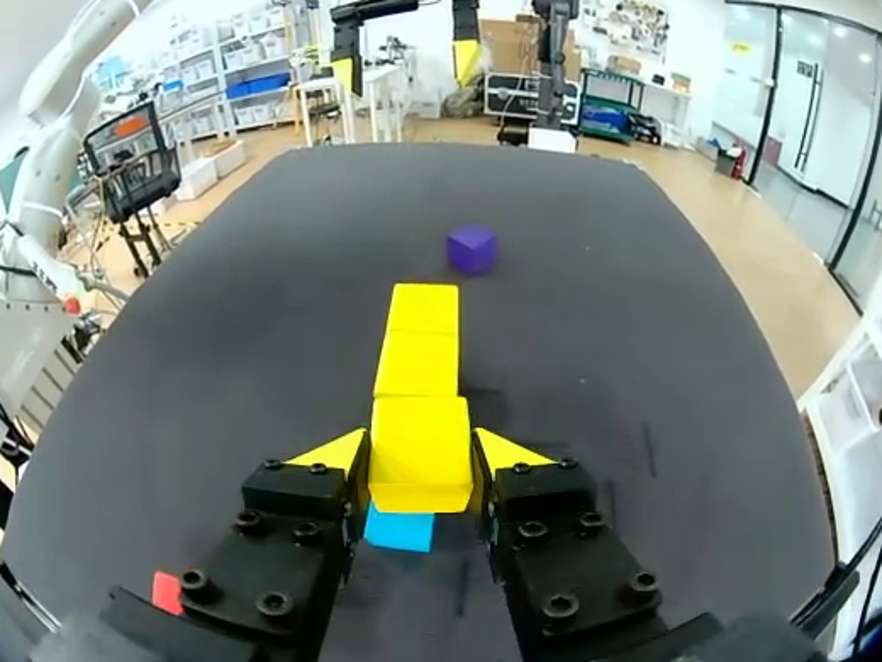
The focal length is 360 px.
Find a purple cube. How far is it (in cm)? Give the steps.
Location: (474, 243)
Edges: (448, 249), (496, 249)
Span in the image = 496 - 448 = 48 px
Actual span ≈ 4.2 cm
Depth = focal length × actual span / span in the image = 360 × 4.2 / 48 = 31.5 cm
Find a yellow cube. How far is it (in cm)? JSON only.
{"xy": [419, 435], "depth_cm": 10.2}
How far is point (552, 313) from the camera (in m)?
0.276
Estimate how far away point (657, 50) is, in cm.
278.5
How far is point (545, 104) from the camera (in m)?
2.104
